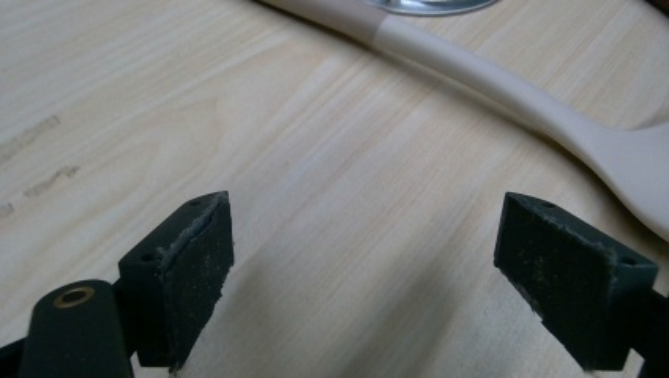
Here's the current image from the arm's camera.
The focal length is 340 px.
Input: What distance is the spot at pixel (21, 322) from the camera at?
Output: Roughly 0.102 metres.
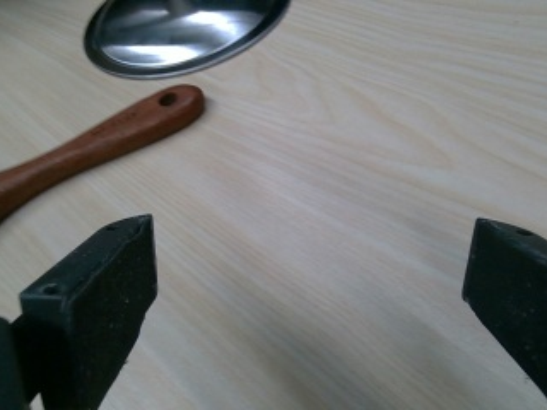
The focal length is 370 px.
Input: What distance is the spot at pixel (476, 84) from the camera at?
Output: Roughly 0.177 metres.
